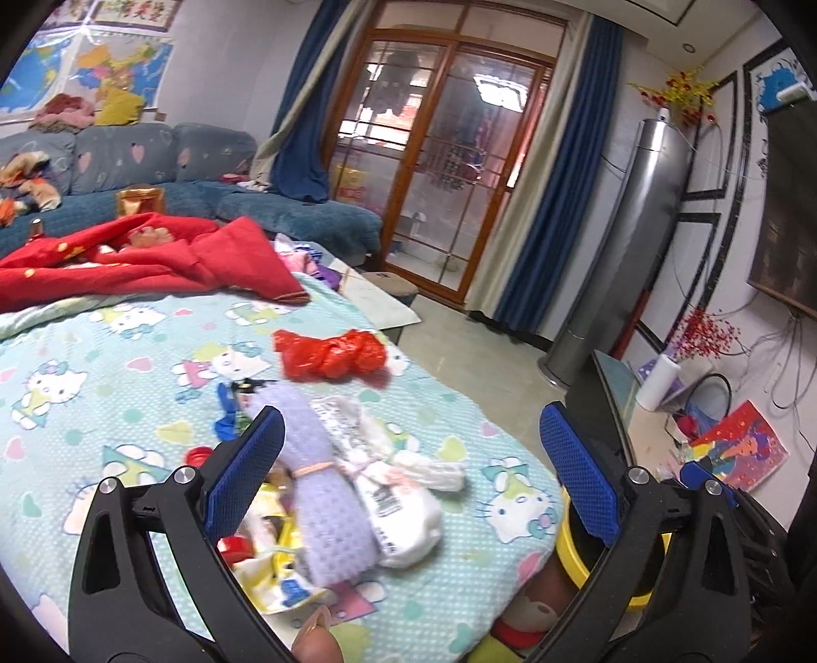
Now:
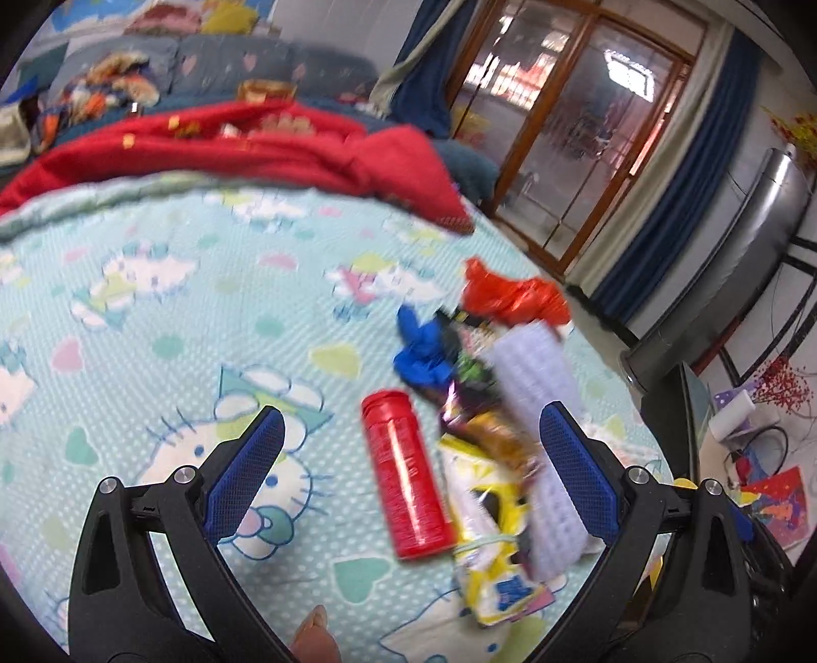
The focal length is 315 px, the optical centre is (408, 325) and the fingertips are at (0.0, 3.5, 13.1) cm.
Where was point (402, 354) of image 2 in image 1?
[220, 422]
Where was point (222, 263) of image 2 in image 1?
[103, 372]
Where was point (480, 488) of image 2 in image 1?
[272, 514]
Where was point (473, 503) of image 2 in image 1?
[260, 525]
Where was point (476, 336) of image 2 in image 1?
[250, 399]
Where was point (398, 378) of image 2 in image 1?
[218, 440]
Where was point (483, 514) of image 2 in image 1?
[266, 532]
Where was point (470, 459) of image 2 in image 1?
[262, 493]
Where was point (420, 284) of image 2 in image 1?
[248, 361]
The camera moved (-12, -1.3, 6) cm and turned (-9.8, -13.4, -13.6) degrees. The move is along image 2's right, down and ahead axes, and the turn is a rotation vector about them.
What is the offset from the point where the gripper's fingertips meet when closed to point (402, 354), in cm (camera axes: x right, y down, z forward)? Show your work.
Same point in image 1: (220, 422)
Lens distortion: too large to triangulate
Depth by eye ≈ 22.7 cm
Right of the camera = (x - centre x) · depth / focal length = (402 - 408) · 22.7 / 315 = -0.4 cm
Down from the camera = (y - centre y) · depth / focal length = (354 - 325) · 22.7 / 315 = 2.1 cm
Offset = (right, down, depth) - fingertips = (-0.4, 2.1, 22.7) - (0.0, 3.5, 13.1) = (-0.4, -1.4, 9.6) cm
Would closing now pinch that exact spot? no
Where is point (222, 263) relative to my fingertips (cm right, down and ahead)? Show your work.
Same point in image 1: (103, 372)
Lens distortion: too large to triangulate
Depth by eye ≈ 23.4 cm
Right of the camera ≈ -16.0 cm
Down from the camera ≈ -5.3 cm
Offset = (right, down, depth) - fingertips = (-16.0, -5.3, 23.4) - (0.0, 3.5, 13.1) = (-16.0, -8.8, 10.3) cm
Would closing now pinch that exact spot? no
